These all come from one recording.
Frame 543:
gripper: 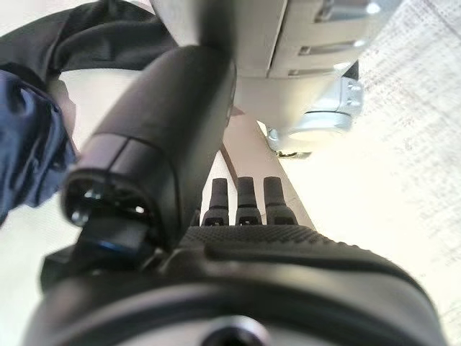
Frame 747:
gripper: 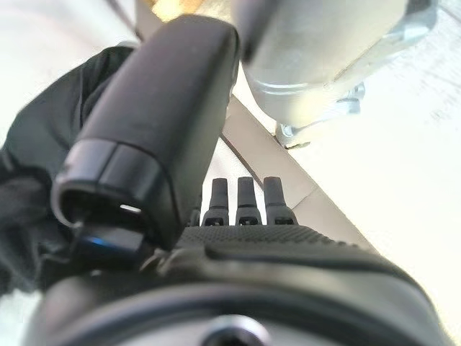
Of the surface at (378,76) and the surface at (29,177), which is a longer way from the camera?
The surface at (378,76), it's more distant.
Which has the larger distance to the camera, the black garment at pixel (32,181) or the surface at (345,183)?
The surface at (345,183), it's more distant.
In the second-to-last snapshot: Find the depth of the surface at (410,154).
Approximately 54.8 cm.
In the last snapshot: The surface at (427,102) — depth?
Maybe 57.7 cm.
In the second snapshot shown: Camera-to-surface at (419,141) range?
About 58.9 cm from the camera.
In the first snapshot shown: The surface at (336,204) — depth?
60.7 cm.
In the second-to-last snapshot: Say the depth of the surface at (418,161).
54.3 cm from the camera.
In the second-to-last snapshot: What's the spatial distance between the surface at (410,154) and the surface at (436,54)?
25.3 cm or so.
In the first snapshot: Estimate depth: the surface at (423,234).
About 54.6 cm from the camera.
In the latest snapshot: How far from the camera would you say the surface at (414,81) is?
Maybe 58.1 cm.
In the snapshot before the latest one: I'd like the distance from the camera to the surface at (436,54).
Somewhere near 52.6 cm.
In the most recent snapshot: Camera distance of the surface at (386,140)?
60.9 cm.
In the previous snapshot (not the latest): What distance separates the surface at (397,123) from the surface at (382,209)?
Just about 22.4 cm.
